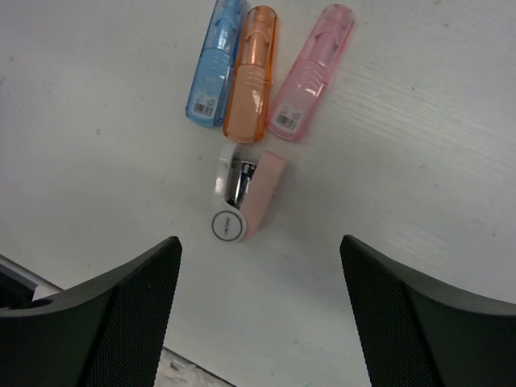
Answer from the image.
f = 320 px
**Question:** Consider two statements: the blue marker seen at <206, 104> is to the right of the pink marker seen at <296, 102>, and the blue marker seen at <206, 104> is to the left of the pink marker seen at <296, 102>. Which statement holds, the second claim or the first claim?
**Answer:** The second claim.

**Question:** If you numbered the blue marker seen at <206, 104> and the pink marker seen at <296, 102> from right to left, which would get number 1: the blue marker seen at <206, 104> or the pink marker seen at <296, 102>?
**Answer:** The pink marker.

